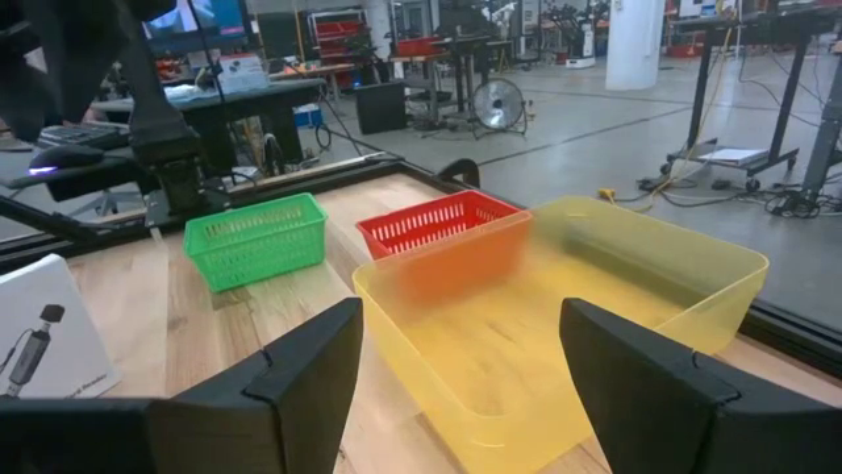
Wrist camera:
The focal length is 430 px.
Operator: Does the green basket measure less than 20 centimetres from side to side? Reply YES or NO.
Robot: YES
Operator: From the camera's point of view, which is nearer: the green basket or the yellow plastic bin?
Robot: the yellow plastic bin
